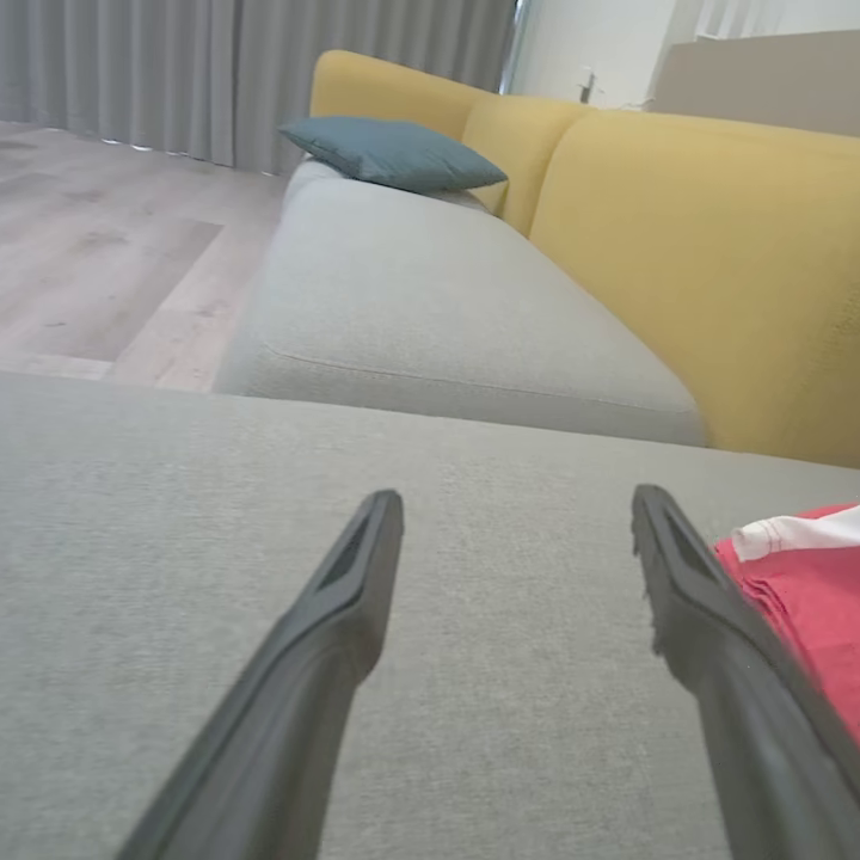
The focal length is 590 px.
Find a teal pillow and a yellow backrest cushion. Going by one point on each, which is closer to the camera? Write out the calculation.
Teal pillow: pixel (404, 157), depth ≈ 150.3 cm
Yellow backrest cushion: pixel (818, 264), depth ≈ 64.0 cm
Depths: 64.0 < 150.3
Answer: yellow backrest cushion
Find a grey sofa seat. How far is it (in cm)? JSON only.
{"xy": [415, 314], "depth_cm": 64.8}
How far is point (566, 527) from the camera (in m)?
0.331
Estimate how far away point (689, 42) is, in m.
1.583
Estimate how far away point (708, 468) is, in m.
0.461
